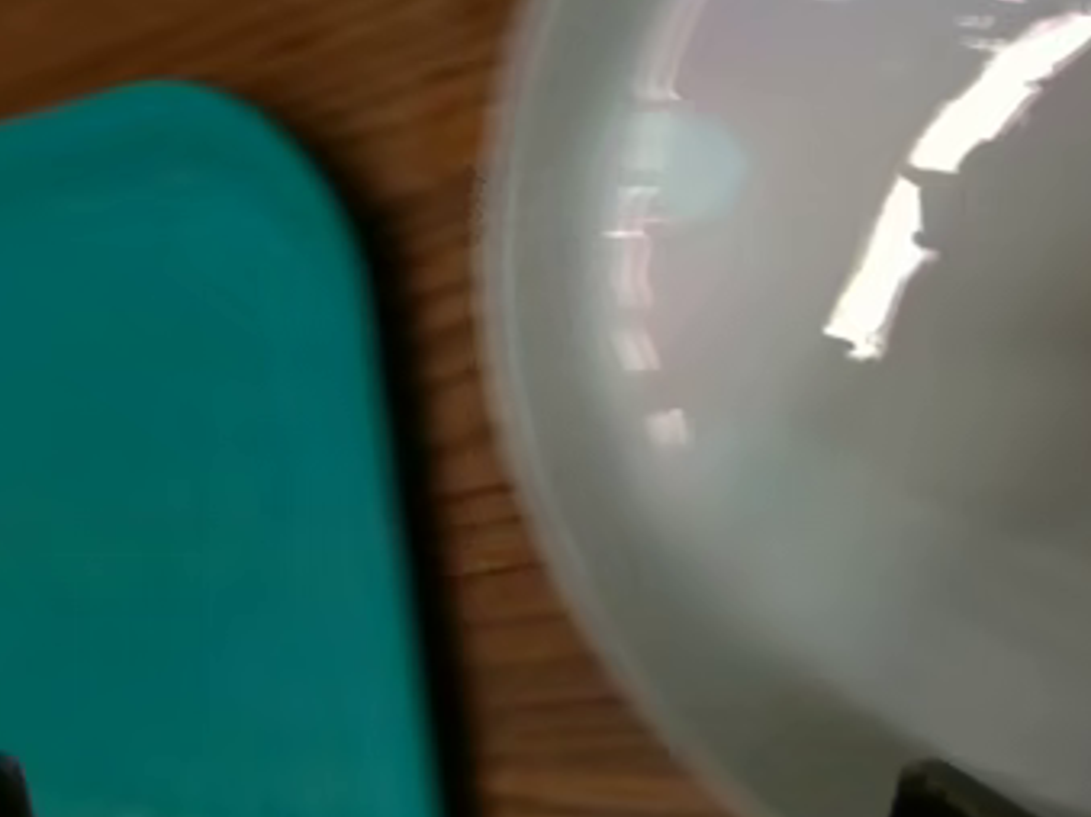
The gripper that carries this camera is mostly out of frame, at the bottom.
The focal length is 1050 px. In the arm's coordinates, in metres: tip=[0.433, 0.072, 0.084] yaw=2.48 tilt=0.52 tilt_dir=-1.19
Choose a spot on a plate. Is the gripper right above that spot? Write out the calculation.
Plate: at (1044, 406)
Where the gripper would land: (661, 595)
Gap right in the image ≈ 0.048 m
Gap up in the image ≈ 0.030 m
Image right, in the arm's axes = (cos(yaw), sin(yaw)) = (cos(2.48), sin(2.48)) = (-0.789, 0.614)
Image up, in the arm's axes = (-sin(yaw), cos(yaw)) = (-0.614, -0.789)
Move = gap right × image right + gap up × image up = 0.048 × (-0.789, 0.614) + 0.030 × (-0.614, -0.789) = (-0.056, 0.006) m
Target = tip + move = (0.433, 0.072) + (-0.056, 0.006) = (0.377, 0.078) m
Distance to move = √((-0.056)² + 0.006²) = 0.056 m
Lined up (within 0.02 m)? 0.056 ≥ 0.02, so no
